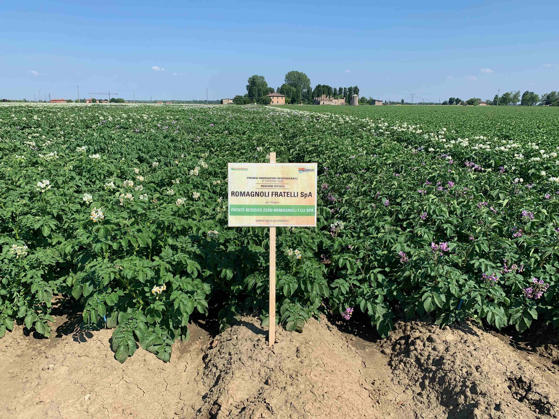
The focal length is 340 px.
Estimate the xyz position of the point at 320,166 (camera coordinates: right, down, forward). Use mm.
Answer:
(896, -938, 7309)

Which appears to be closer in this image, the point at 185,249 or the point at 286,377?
the point at 286,377

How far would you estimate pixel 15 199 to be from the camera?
3.95 metres

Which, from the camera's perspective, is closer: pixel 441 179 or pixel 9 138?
pixel 441 179

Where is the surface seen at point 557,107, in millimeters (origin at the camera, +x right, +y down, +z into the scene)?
(63198, -23218, 76562)

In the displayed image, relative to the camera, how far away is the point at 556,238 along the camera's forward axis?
11.1 feet

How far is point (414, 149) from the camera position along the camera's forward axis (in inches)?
376

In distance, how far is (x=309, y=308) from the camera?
10.6ft

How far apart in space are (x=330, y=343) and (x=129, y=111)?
1024 inches

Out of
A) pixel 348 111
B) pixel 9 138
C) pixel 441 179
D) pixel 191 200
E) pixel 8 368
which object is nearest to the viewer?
pixel 8 368

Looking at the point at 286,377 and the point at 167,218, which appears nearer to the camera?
the point at 286,377

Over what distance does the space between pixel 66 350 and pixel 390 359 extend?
2.93m

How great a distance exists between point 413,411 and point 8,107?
31.3 metres

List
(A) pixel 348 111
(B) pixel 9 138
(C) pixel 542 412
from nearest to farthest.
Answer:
(C) pixel 542 412
(B) pixel 9 138
(A) pixel 348 111

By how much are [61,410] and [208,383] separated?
1.07 meters

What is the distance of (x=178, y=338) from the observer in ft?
11.1

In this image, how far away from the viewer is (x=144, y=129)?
43.7 feet

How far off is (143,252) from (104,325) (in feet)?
2.52

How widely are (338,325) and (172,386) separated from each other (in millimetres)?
1729

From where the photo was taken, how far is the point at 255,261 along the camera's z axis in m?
3.38

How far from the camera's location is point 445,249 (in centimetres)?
331

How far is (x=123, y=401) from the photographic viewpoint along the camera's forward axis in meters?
2.65

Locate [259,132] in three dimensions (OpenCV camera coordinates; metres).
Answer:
(-0.78, -2.97, 13.05)
